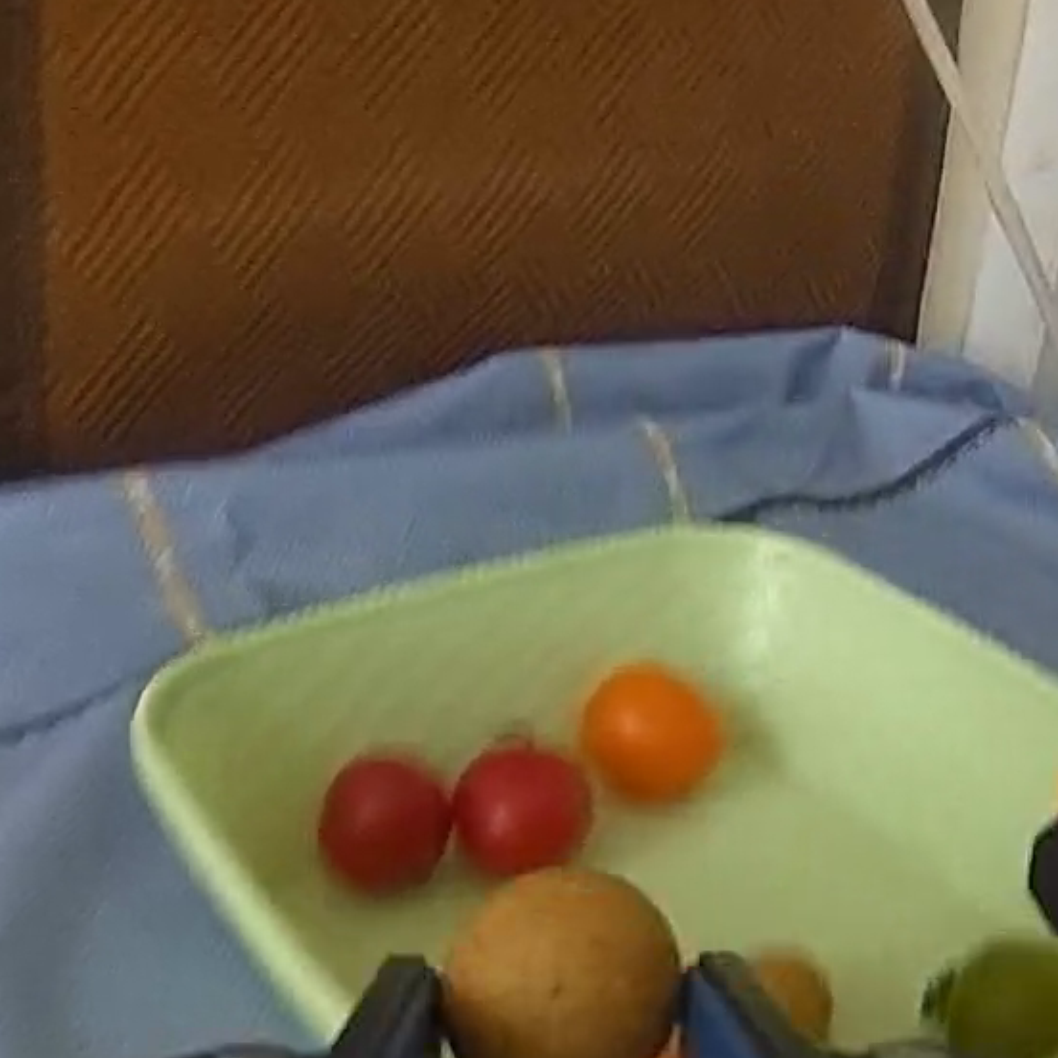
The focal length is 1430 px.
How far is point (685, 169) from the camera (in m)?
0.473
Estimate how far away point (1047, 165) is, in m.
0.557
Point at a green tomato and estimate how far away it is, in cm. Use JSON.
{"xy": [1022, 1001], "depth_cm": 24.6}
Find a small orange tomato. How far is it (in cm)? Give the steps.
Position in the image: (648, 733)
Edges: (597, 681), (702, 787)
Span in the image = sqrt((702 - 597)**2 + (787 - 681)**2) = 149 px
Physical span ~ 3.4 cm
Distance from the camera = focal length * physical span / span in the image = 1430 * 3.4 / 149 = 32.6 cm
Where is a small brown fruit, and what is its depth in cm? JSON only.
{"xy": [562, 986], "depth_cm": 14.0}
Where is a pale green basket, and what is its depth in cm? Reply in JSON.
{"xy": [817, 627], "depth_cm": 34.1}
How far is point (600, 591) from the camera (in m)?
0.336
